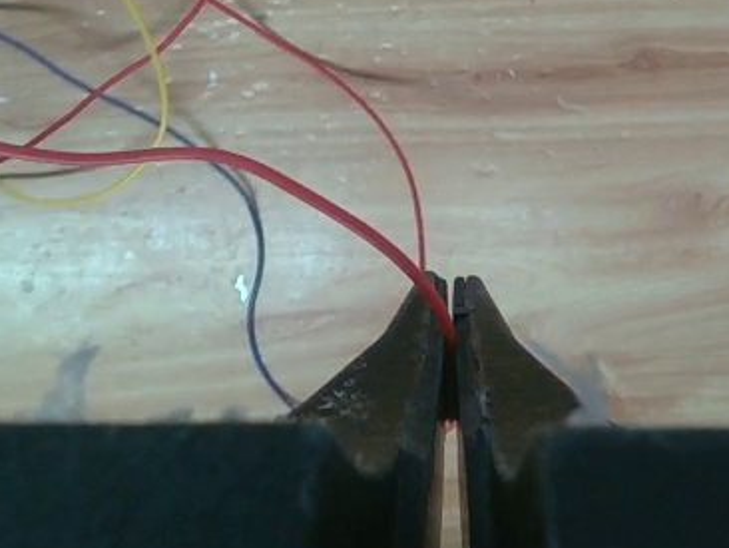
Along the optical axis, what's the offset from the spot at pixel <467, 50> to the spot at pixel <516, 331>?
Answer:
Around 5.8 centimetres.
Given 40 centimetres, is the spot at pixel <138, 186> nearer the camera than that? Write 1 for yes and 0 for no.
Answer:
1
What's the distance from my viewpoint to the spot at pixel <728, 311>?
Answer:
Around 29.2 centimetres.
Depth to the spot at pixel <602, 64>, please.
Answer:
Around 24.2 centimetres.
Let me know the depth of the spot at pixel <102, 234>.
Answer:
Around 28.7 centimetres.
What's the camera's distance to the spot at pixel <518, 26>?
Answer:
Around 23.8 centimetres.
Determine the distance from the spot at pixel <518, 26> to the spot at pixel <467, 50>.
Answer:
Around 1.8 centimetres.
